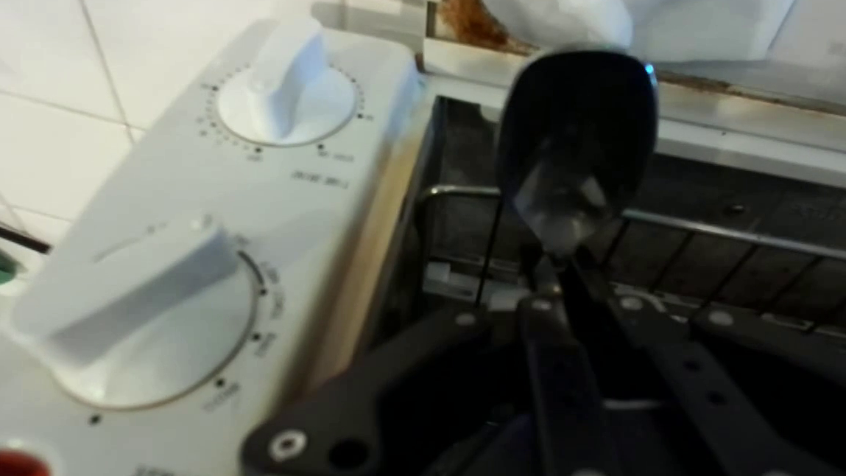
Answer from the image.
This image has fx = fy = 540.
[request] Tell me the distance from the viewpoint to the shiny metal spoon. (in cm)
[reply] 15.1 cm.
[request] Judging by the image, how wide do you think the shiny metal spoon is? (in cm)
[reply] 4.3 cm.
